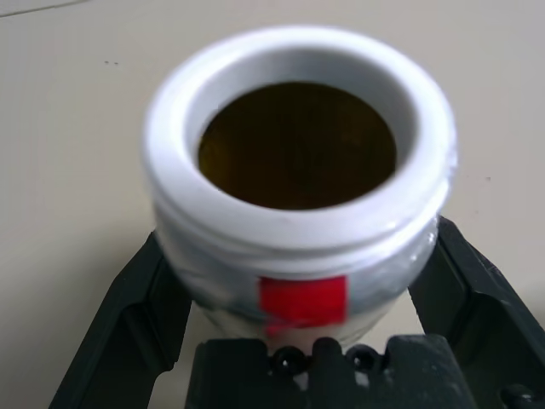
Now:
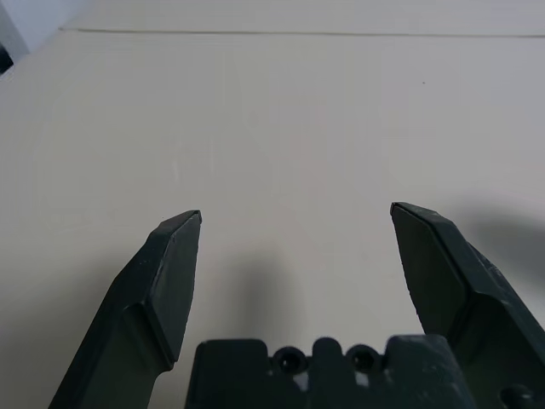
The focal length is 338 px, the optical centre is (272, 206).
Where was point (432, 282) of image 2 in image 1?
on the gripper
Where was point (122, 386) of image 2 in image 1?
on the gripper
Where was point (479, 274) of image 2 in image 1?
on the gripper
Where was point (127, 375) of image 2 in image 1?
on the gripper
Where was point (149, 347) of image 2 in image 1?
on the gripper
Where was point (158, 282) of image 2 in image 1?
on the gripper
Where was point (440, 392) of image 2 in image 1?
on the gripper
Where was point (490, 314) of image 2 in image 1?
on the gripper
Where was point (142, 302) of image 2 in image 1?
on the gripper
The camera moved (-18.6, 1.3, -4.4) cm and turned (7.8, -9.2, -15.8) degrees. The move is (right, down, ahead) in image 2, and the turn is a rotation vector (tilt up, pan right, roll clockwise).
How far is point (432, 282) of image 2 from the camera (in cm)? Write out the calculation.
Match in image 1: it moves with the camera, so can't triangulate
Depth ~ 9.6 cm
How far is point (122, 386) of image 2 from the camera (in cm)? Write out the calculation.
Match in image 1: it moves with the camera, so can't triangulate
Depth ~ 7.3 cm
